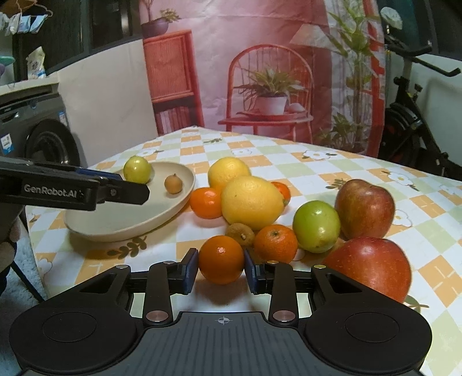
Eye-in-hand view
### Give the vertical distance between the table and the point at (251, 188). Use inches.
1.9 inches

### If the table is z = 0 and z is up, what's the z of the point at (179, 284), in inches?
2.7 inches

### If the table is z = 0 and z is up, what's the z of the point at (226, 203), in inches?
1.5 inches

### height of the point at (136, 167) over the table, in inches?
1.6 inches

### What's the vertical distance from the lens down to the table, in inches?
5.8 inches

